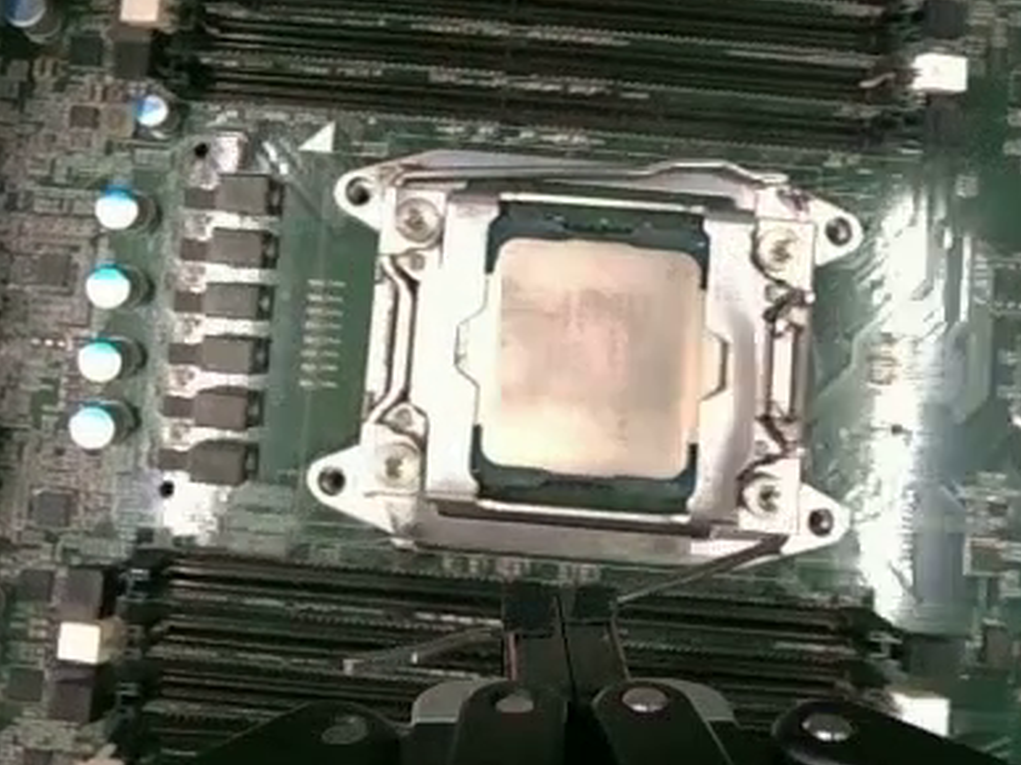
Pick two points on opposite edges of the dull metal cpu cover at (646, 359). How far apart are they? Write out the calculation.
Actual size ≈ 8.3 cm
Endpoints: (370, 344), (807, 369)
Size in the image = √((807 − 370)² + (369 − 344)²) = 438 px
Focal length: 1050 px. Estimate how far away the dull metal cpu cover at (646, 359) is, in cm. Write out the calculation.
Depth = focal length × actual size ÷ size in the image = 1050 × 8.3 ÷ 438 = 19.9 cm
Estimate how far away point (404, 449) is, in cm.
19.5
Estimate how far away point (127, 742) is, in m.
0.189
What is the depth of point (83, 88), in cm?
20.7
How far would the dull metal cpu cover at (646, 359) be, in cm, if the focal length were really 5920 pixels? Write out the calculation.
Depth = focal length × actual size ÷ size in the image = 5920 × 8.3 ÷ 438 = 112.2 cm
